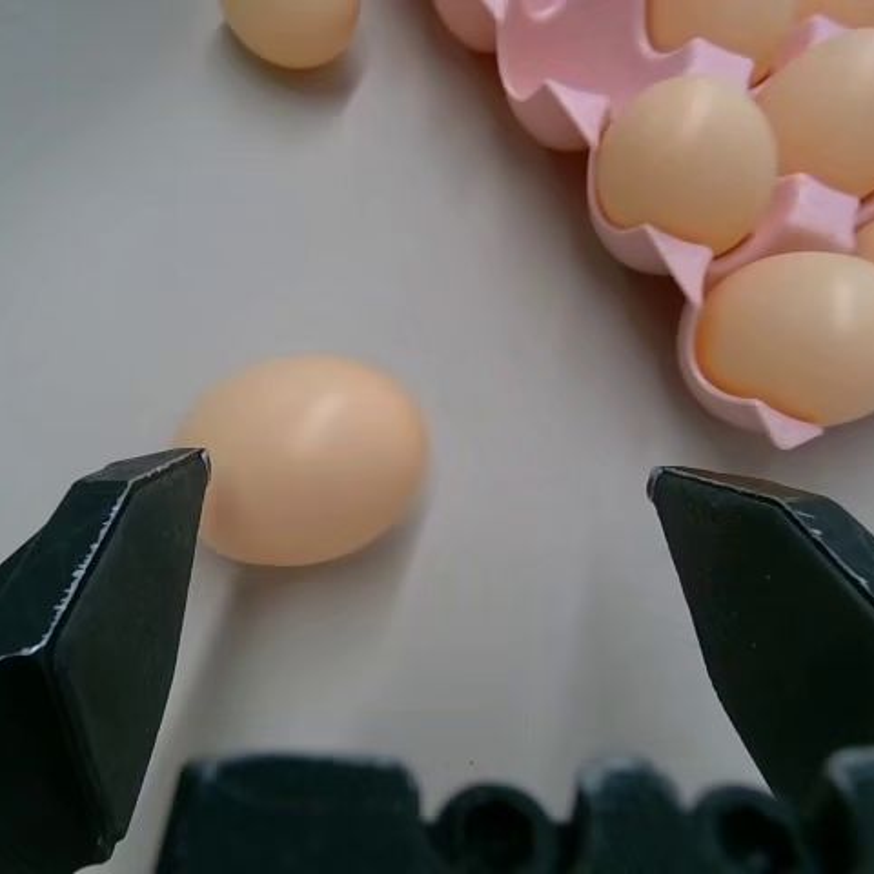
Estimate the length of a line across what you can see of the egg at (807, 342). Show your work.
True span ~ 3.7 cm
Endpoints: (782, 411), (839, 256)
Span in pixels = sqrt((839 - 782)**2 + (411 - 256)**2) = 165 px
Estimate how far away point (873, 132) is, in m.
0.173
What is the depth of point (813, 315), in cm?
14.8
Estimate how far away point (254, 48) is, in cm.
19.2
